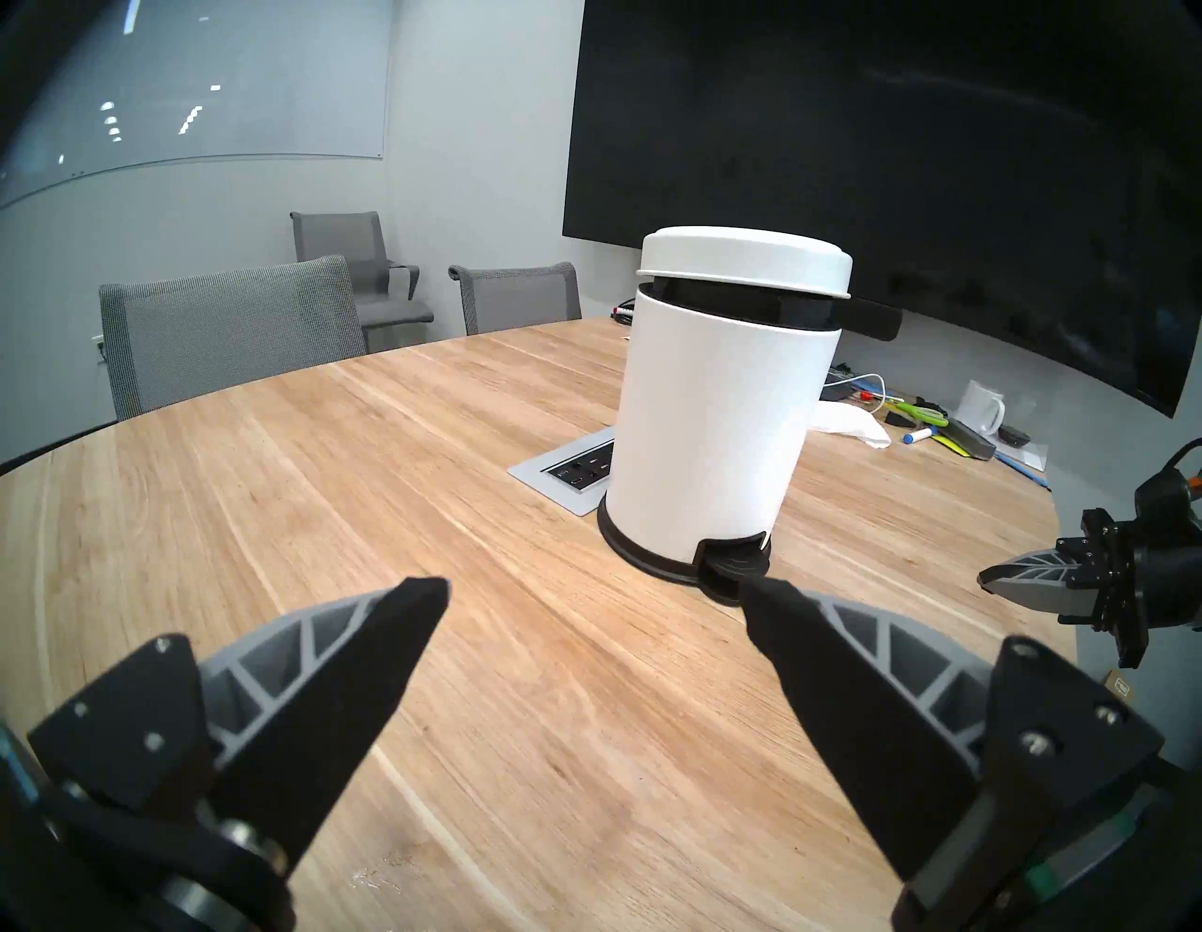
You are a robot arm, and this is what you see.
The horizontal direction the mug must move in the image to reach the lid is left.
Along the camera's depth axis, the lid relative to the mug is closer.
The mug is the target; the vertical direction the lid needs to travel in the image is down.
